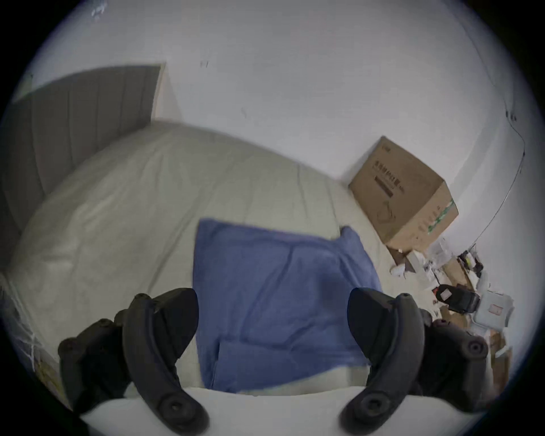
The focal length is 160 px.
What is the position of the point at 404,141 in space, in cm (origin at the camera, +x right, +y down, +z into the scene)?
(103.9, -61.0, 90.2)

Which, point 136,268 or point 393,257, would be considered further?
point 393,257

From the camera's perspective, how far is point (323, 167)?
1.087 meters

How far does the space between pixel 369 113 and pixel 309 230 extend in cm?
93.3

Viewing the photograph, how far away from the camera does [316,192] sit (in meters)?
0.796

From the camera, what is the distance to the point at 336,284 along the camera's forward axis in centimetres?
42.1

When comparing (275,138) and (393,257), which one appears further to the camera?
(275,138)

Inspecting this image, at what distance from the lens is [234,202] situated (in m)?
0.487

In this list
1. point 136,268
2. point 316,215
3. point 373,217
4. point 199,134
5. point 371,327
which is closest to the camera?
point 371,327

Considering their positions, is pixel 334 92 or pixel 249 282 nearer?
pixel 249 282

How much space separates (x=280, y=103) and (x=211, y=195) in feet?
2.351

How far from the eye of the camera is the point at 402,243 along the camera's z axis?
2.496ft

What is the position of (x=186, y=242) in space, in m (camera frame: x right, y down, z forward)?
(-0.193, 0.053, 0.327)

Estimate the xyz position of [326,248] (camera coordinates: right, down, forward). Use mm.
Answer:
(177, 100, 514)

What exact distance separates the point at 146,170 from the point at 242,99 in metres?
0.668

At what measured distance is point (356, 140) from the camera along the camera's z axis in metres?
0.940

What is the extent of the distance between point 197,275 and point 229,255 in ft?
0.290

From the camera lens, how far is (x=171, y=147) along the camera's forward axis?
566mm

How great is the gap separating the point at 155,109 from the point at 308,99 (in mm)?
953

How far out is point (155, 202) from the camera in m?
0.356

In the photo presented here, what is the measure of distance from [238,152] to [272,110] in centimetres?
35.1

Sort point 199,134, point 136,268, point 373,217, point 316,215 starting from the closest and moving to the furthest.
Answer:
point 136,268 < point 316,215 < point 199,134 < point 373,217

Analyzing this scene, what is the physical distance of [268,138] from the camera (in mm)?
931
